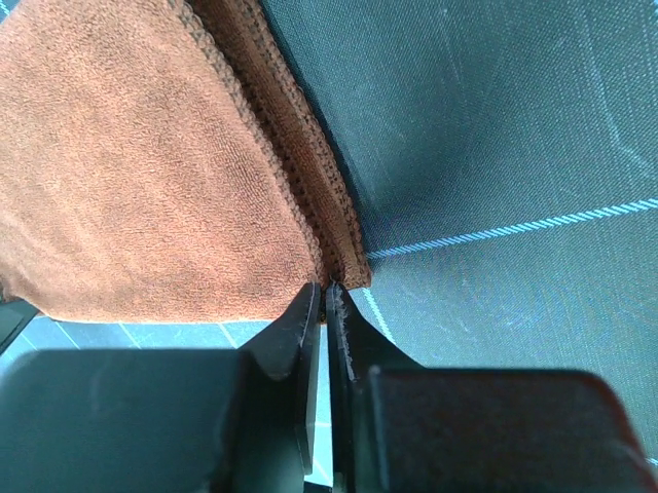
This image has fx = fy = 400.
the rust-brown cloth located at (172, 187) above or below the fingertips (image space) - above
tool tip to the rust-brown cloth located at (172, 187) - 7.5 cm
